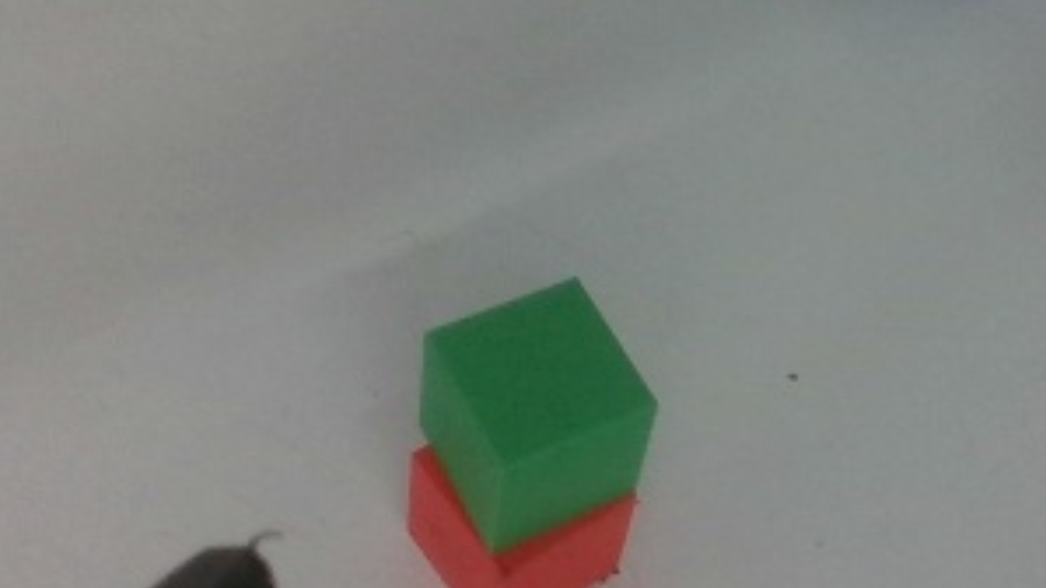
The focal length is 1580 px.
Wider than 30 millimetres? I mean the green cube located at (x=533, y=390). yes
In this picture, how far from the camera is the green cube located at (x=533, y=390) (mm)? Leave out the unit. 427
